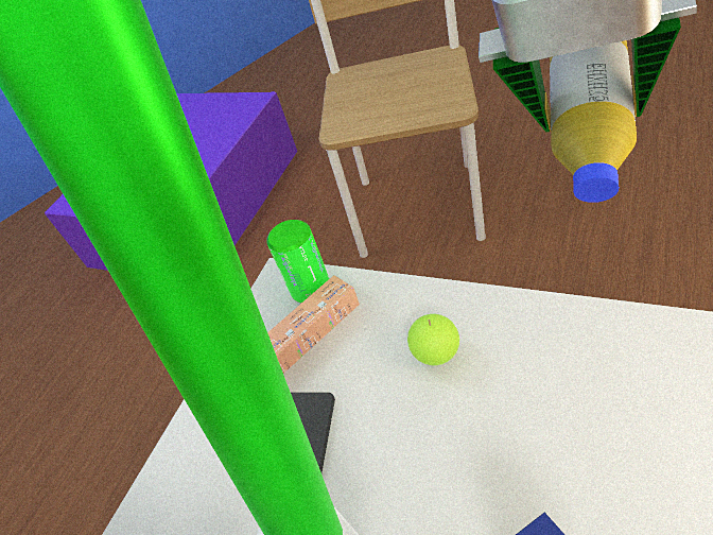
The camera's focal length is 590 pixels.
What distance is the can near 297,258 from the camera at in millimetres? Somewhere near 839 millimeters.
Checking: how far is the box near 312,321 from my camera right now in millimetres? The camera is 831 millimeters from the box near 312,321.
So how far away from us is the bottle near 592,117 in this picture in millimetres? The camera is 425 millimeters from the bottle near 592,117.
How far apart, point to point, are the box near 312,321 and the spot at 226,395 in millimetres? Around 533 millimeters, point to point.
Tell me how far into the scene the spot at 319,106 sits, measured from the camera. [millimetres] Somewhere near 2681 millimeters.
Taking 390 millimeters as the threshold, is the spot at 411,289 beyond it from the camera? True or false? true
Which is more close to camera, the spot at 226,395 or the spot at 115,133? Should be the spot at 115,133.
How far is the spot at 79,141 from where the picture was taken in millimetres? About 198 millimeters from the camera.
